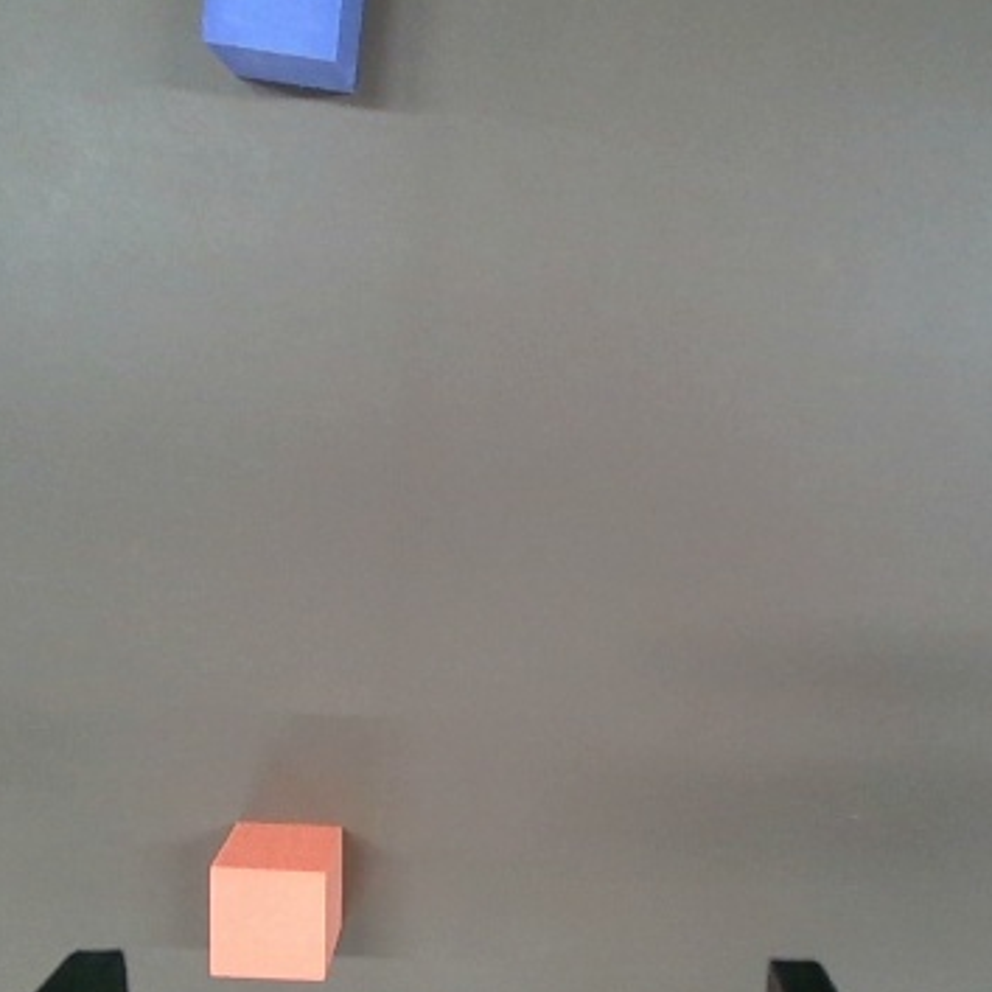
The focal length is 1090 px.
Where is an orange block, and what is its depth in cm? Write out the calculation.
Position in the image: (276, 872)
Endpoints: (272, 979), (279, 825)
Size in the image = √((279 - 272)² + (979 - 825)²) = 154 px
Actual size ≈ 8.1 cm
Distance = focal length × actual size / size in the image = 1090 × 8.1 / 154 = 57.3 cm
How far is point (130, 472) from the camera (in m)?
0.57
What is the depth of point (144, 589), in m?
0.58
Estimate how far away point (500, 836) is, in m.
0.62
